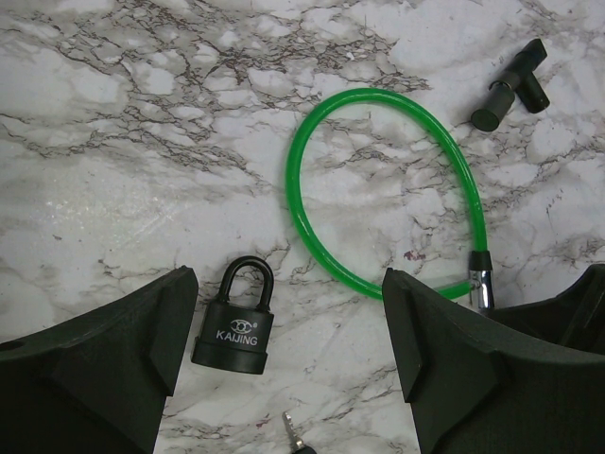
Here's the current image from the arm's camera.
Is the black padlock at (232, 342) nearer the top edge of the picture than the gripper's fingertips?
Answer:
no
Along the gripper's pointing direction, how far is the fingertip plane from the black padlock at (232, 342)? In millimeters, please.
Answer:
34
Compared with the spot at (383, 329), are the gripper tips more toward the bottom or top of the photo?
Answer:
top
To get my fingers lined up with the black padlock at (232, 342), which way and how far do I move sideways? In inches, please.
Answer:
left 1.9
